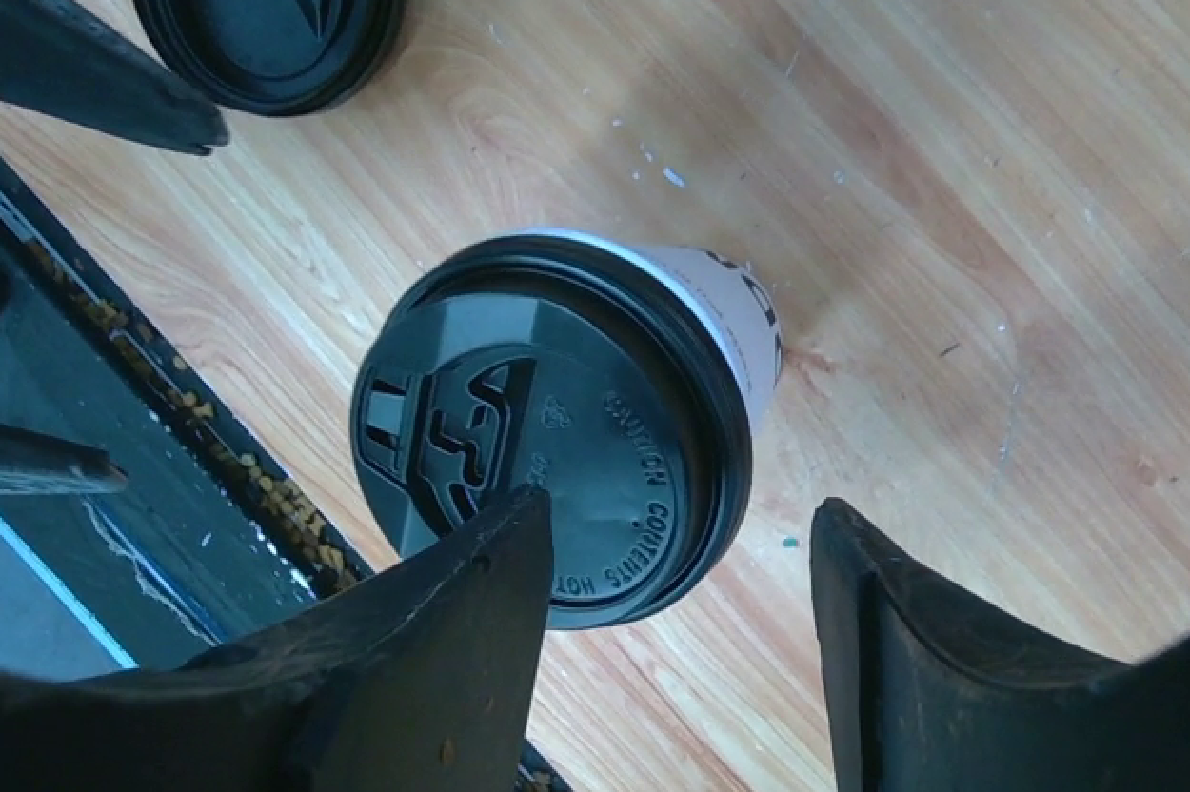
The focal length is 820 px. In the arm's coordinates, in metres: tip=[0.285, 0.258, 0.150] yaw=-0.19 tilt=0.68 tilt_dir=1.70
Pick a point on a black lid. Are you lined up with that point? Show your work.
Black lid: pixel (273, 27)
Where the gripper would land if it went straight down: (698, 484)
Error right in the image ≈ -0.177 m
Error up in the image ≈ 0.116 m
Image right, in the arm's axes = (cos(yaw), sin(yaw)) = (cos(-0.19), sin(-0.19)) = (0.982, -0.189)
Image up, in the arm's axes = (-sin(yaw), cos(yaw)) = (0.189, 0.982)
Move = error right × image right + error up × image up = -0.177 × (0.982, -0.189) + 0.116 × (0.189, 0.982) = (-0.152, 0.147) m
Goal = tip + move = (0.285, 0.258) + (-0.152, 0.147) = (0.133, 0.405) m
Length of the move = √((-0.152)² + 0.147²) = 0.211 m
Lined up (within 0.02 m)? 0.211 ≥ 0.02, so no
